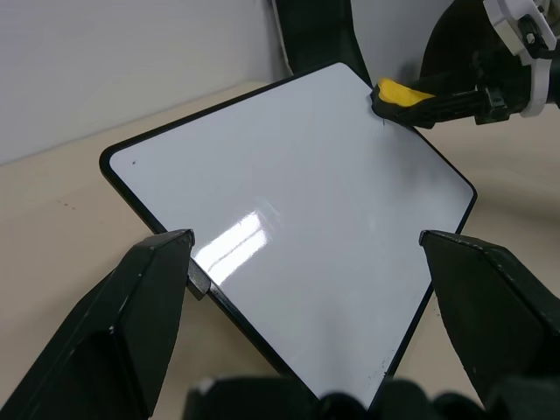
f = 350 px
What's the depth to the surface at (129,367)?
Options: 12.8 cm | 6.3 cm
6.3 cm
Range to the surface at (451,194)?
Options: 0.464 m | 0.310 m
0.310 m
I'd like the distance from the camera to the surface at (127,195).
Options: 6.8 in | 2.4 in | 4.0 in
6.8 in
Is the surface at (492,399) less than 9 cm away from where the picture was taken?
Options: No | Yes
Yes
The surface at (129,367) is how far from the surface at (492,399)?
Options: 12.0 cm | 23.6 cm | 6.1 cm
6.1 cm
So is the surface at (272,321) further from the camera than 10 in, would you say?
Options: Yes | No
No
